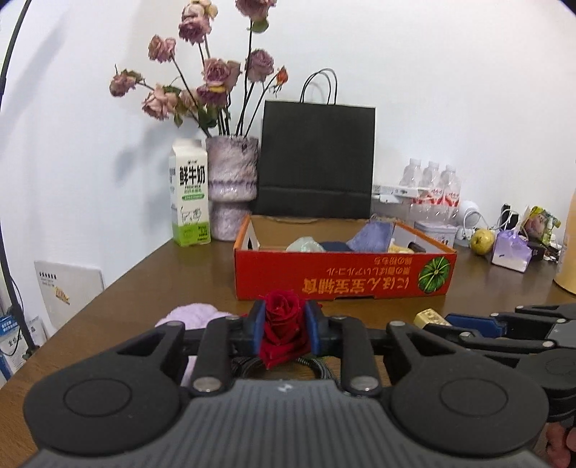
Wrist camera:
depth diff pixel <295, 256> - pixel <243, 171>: -9.7 in.
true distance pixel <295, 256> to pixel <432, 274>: 8.4 in.
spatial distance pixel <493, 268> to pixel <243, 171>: 24.7 in.
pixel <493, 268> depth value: 19.4 in.
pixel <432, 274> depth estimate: 14.2 in.
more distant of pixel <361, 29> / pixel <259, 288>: Pixel <361, 29>.
